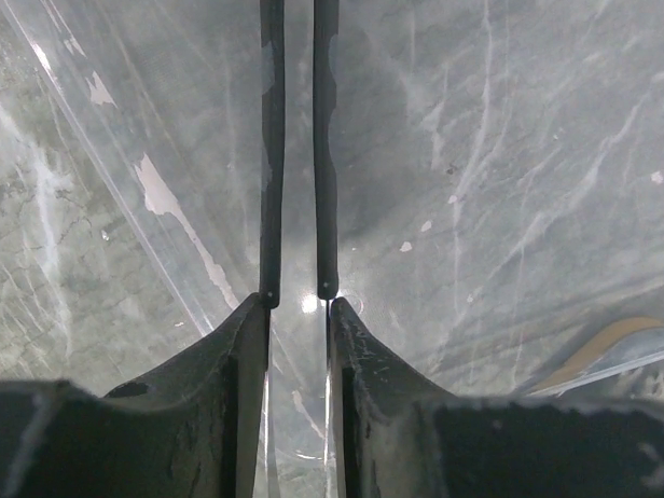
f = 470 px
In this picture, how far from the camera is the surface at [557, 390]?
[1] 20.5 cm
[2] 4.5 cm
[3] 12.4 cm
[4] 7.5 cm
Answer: 1
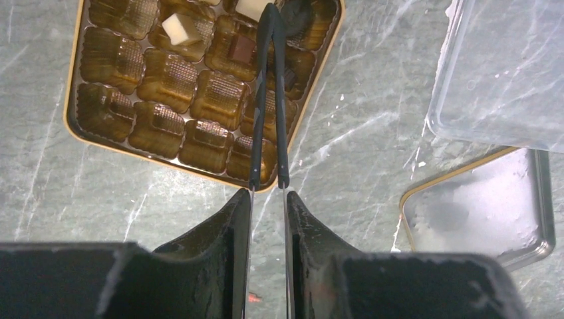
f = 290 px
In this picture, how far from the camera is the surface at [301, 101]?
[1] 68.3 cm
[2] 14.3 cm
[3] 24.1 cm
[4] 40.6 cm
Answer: 3
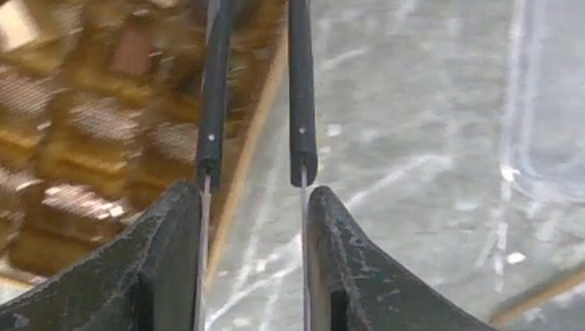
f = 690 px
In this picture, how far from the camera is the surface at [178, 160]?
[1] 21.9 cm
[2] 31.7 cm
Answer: 2
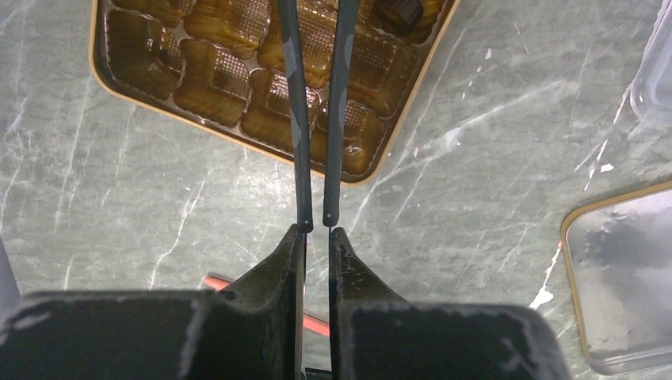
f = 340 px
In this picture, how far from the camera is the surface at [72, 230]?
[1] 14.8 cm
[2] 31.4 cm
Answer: 2
